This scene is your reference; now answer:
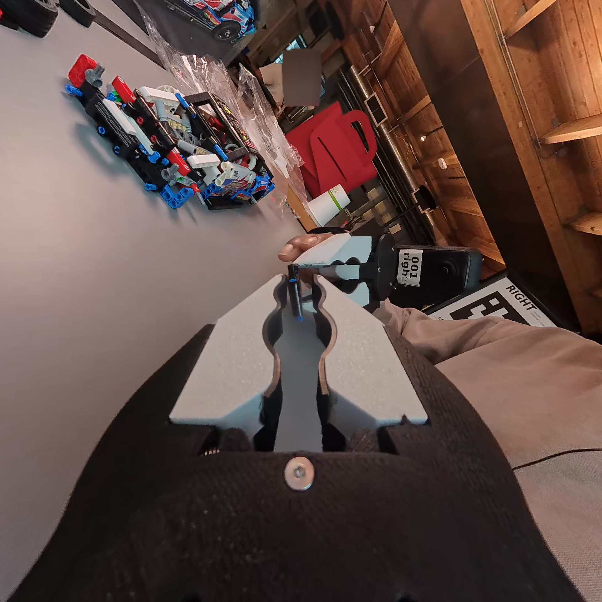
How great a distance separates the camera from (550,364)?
29.0cm

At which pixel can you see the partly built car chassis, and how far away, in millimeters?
(169, 143), 213 millimeters

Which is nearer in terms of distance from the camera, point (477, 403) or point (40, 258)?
point (40, 258)

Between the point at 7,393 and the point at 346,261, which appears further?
the point at 346,261

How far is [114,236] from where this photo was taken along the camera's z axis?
157 millimetres

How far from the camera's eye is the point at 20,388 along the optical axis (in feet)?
0.294

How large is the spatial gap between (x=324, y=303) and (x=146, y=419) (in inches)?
2.83

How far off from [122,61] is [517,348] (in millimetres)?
593

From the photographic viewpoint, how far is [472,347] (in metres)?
0.382

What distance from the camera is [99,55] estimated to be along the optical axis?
256mm

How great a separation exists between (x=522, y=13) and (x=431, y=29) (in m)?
0.889

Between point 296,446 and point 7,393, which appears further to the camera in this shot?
point 296,446

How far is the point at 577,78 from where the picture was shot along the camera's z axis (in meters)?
2.621

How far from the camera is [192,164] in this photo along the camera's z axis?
0.766 feet

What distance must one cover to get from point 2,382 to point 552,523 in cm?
31.9

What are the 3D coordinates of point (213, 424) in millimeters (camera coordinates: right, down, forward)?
(-22, 31, 63)

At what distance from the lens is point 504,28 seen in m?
2.785

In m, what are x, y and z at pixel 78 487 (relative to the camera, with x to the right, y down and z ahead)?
(-0.046, 0.038, 0.052)
